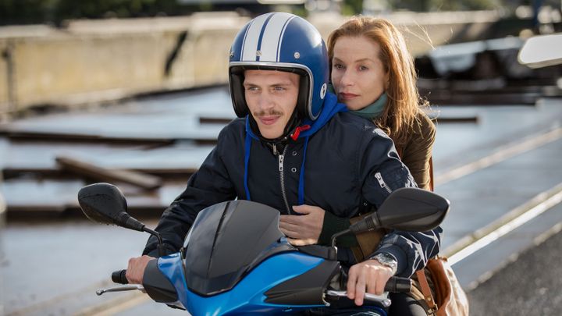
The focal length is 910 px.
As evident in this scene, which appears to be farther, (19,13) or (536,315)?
(19,13)

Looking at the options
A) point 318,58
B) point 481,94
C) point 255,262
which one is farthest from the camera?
point 481,94

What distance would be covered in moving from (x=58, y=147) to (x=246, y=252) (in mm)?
12515

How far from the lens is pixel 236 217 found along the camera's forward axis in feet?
8.38

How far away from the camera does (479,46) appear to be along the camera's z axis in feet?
88.2

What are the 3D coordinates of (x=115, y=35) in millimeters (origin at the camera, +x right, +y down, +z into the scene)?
(-4561, -3370, 25094)

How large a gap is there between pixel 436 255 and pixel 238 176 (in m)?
0.78

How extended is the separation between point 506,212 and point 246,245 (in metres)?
6.67

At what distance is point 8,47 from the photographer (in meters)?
19.9

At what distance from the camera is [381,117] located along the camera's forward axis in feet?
12.2

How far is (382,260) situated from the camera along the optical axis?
2.78 meters

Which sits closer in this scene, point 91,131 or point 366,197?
point 366,197

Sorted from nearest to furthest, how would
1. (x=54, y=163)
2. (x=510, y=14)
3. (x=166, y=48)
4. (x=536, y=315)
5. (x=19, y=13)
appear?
(x=536, y=315) → (x=54, y=163) → (x=166, y=48) → (x=19, y=13) → (x=510, y=14)

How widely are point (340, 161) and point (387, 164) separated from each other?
0.17m

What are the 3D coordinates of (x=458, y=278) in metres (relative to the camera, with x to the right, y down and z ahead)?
(1.28, 0.87, 6.60)

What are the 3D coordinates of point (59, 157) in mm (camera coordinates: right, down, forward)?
(-2758, -10, 11375)

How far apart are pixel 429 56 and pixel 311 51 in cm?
2216

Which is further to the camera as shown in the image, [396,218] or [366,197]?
[366,197]

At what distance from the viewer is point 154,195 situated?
957 cm

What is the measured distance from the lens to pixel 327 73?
3164mm

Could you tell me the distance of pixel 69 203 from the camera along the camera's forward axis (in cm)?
922

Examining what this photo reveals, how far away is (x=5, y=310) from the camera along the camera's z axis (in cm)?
596

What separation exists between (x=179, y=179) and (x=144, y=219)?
205 cm
